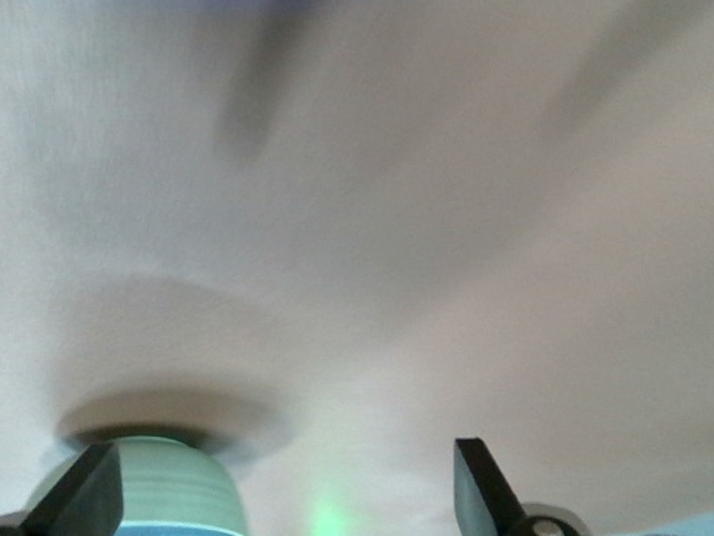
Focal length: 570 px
Camera-to-green bowl at pixel (x=145, y=495) range?
1) 293mm 2) 173mm 3) 102mm 4) 495mm
Answer: 1
Camera-to-pixel (x=259, y=338) range?
1) 150mm 2) 443mm 3) 258mm 4) 762mm
Answer: 3
Camera-to-pixel (x=695, y=9) range?
1) 324mm 2) 149mm
Answer: 2
